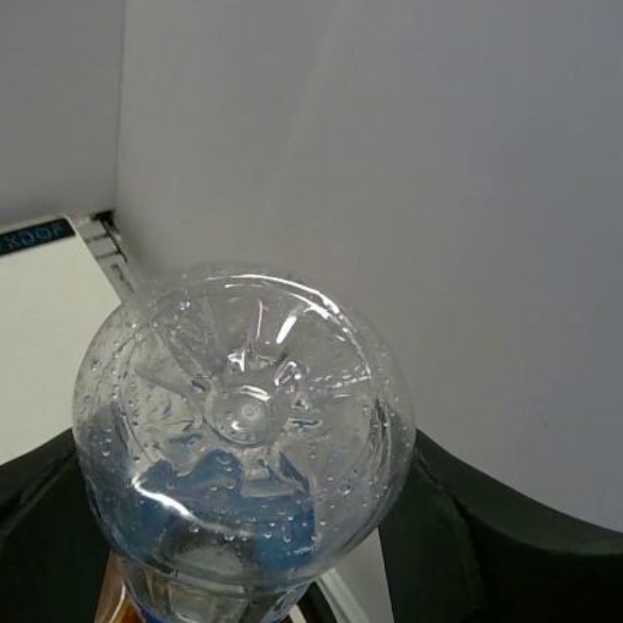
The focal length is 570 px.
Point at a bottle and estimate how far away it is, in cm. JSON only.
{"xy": [246, 419], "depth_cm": 10.2}
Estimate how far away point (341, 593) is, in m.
0.535
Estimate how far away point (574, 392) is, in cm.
29.7
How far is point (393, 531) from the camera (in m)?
0.117
